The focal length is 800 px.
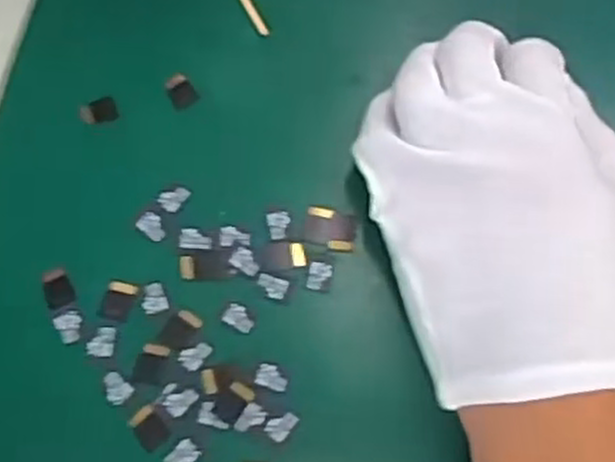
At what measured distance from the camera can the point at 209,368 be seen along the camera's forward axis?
30.0 cm

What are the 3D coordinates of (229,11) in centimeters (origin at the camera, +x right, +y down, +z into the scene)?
(-3.3, -9.4, 33.5)

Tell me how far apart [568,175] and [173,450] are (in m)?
0.17

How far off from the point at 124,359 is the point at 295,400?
0.214 feet

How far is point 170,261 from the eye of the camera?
0.31m

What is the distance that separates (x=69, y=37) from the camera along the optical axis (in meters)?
0.33

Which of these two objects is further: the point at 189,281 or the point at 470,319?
the point at 189,281

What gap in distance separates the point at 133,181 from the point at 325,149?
0.255ft

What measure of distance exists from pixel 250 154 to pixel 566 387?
149 mm

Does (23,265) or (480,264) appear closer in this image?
(480,264)

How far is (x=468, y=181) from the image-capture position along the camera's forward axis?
0.27m

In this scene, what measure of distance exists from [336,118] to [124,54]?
0.09 meters

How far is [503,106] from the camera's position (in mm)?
268

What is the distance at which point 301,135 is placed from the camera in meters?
0.32

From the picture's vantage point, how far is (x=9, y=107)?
12.61 inches

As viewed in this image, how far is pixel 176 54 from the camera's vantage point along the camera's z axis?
33.2 cm

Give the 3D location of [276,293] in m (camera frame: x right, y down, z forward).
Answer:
(-0.012, 0.024, 0.307)

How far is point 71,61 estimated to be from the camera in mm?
329

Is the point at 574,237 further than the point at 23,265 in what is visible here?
No

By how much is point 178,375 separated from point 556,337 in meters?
0.14

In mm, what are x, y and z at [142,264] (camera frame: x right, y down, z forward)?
(-63, 13, 310)
